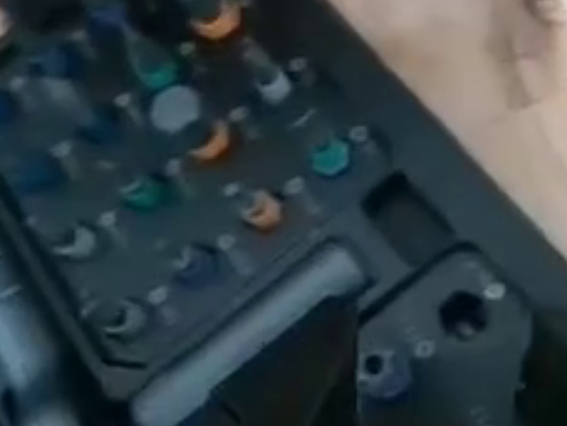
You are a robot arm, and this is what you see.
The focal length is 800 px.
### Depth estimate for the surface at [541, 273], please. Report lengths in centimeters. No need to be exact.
approximately 12 cm

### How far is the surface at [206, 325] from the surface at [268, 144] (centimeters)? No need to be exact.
approximately 3 cm

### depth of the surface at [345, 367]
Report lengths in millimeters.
approximately 86 mm

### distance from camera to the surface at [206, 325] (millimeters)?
approximately 132 mm

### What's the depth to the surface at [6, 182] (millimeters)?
approximately 150 mm

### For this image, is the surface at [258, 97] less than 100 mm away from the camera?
no

